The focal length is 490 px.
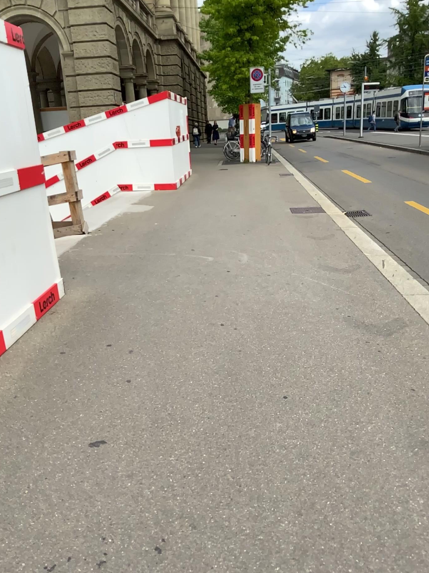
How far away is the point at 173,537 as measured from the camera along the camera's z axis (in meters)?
1.76

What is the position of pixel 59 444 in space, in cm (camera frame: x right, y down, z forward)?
(-72, 73, 231)

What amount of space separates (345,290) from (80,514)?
296 cm

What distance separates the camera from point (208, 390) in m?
2.72

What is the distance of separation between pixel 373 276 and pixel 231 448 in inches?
112

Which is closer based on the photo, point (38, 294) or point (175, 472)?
point (175, 472)

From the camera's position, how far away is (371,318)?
11.9 feet

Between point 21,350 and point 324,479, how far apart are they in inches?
84.8

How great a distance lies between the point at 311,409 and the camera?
99.3 inches

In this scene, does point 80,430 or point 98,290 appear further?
point 98,290

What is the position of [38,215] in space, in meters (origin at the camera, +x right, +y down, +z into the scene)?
(-1.38, -0.56, 3.87)

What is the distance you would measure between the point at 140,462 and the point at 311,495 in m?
0.73

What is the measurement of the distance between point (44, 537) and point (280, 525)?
85 centimetres

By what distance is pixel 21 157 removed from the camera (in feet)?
12.0

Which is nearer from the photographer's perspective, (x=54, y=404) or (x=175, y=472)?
(x=175, y=472)

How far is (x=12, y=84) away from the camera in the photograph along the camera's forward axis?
11.6 ft

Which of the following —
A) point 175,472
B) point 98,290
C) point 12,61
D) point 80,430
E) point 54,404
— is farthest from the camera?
point 98,290

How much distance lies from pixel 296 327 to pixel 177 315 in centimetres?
90

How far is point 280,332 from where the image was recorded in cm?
343

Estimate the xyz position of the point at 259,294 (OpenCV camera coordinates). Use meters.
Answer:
(0.38, 0.07, 4.14)

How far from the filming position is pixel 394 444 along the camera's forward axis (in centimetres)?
223

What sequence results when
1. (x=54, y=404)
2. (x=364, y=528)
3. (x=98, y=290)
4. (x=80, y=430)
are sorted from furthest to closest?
(x=98, y=290) > (x=54, y=404) > (x=80, y=430) > (x=364, y=528)

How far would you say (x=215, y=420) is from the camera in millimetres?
2447
